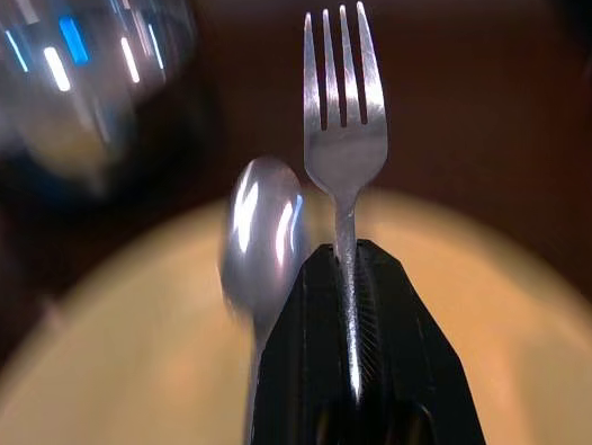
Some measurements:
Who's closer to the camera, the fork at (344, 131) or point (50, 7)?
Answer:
fork at (344, 131)
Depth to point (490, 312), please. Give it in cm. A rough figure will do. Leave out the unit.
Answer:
16
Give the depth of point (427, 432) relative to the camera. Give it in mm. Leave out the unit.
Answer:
64
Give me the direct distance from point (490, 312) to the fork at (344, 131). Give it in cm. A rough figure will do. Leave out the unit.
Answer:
9
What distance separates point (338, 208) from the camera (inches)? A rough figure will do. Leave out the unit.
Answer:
4
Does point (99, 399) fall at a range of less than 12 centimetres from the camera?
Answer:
no
